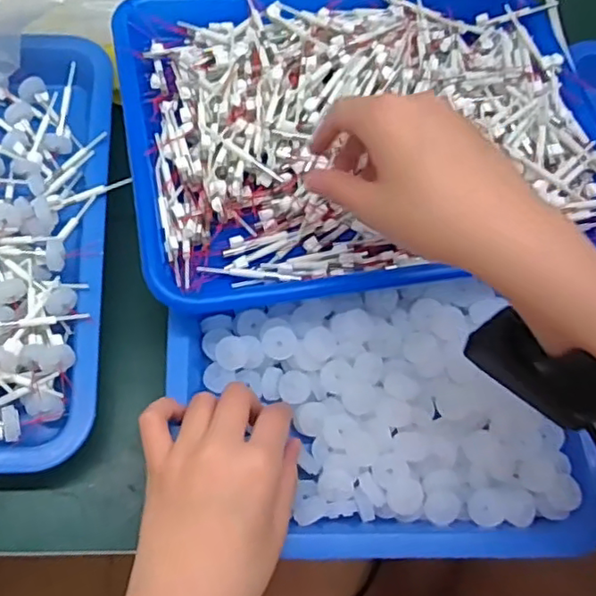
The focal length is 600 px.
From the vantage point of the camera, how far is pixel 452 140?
0.908 ft

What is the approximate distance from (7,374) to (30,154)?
177 mm

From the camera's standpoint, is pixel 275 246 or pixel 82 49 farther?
pixel 82 49

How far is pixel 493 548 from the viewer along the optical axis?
352 mm

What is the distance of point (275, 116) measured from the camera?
0.402 m

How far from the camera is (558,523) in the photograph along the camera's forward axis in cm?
36.5

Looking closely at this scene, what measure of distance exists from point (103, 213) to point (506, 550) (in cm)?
32.5

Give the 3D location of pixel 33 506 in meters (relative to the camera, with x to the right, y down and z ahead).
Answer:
(-0.163, 0.129, 0.348)

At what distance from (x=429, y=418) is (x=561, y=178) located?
0.598ft

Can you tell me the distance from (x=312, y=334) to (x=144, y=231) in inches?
4.75

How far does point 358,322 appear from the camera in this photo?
0.386 meters

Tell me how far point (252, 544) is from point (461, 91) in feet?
1.080

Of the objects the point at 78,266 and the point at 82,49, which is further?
the point at 82,49

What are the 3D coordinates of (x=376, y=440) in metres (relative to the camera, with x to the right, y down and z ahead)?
(0.046, 0.086, 0.361)

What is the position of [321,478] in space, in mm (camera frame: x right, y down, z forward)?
(14, 109, 356)

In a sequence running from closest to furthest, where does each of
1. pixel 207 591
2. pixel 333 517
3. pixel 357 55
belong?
pixel 207 591 → pixel 333 517 → pixel 357 55

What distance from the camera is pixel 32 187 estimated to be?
0.416m

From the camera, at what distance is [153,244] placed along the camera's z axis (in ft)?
1.168

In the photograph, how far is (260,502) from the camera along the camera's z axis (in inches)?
11.04

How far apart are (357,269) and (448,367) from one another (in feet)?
0.275

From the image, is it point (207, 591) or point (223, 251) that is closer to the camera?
point (207, 591)

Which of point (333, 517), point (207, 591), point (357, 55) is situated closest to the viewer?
point (207, 591)

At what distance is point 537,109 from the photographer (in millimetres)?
434
